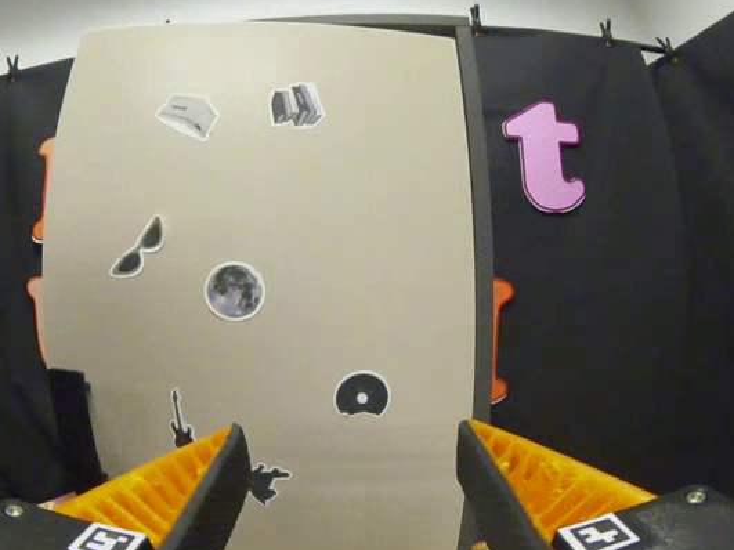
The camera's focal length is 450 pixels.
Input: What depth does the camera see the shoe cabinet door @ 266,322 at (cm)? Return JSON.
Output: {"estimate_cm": 32.0}
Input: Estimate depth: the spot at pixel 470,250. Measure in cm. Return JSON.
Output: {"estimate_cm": 34.0}
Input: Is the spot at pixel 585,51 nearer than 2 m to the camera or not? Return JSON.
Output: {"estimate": true}
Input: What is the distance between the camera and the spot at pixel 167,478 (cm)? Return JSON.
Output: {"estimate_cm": 11.0}
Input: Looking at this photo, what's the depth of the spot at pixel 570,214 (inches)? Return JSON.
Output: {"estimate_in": 33.7}
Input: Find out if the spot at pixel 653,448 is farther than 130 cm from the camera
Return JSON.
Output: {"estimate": false}
